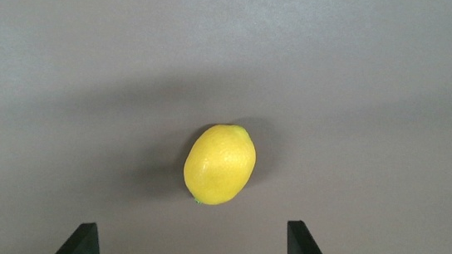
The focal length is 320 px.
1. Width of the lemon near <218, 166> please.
0.061m
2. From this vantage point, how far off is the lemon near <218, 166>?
0.299m
